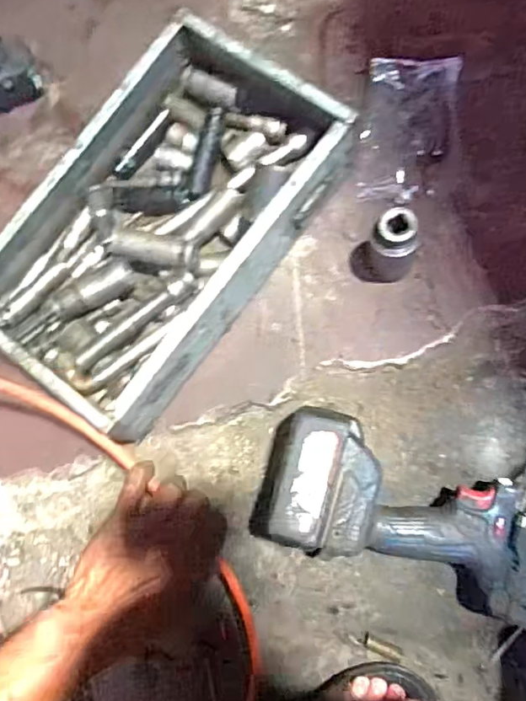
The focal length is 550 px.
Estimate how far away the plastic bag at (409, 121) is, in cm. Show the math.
Edges: (414, 59), (400, 204)
Actual span ≈ 13.7 cm
Span in pixels = √((414 − 400)² + (204 − 59)²) = 146 px
Depth = focal length × actual span / span in pixels = 550 × 13.7 / 146 = 51.6 cm
